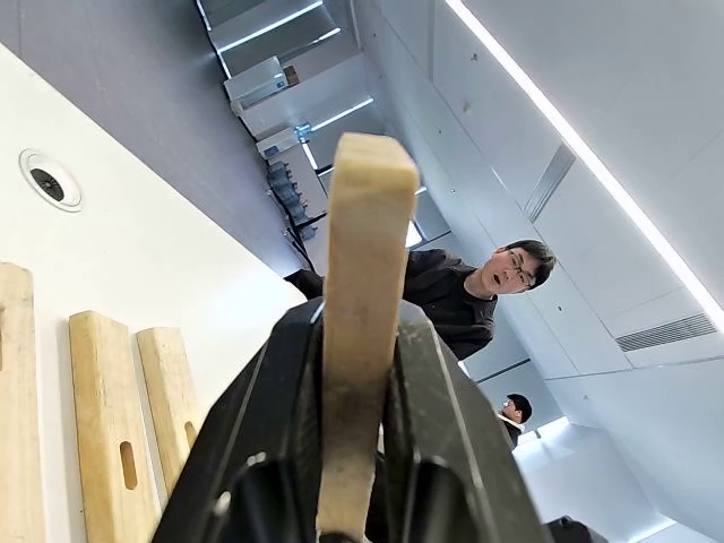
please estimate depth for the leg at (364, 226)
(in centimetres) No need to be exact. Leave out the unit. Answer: 6
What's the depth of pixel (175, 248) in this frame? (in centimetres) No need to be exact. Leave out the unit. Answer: 45
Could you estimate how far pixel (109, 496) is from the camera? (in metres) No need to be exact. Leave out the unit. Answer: 0.20
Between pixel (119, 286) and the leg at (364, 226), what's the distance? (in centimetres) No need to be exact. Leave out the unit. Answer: 34
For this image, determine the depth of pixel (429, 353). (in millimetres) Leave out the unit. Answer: 69
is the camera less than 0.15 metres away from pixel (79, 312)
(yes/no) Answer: No.
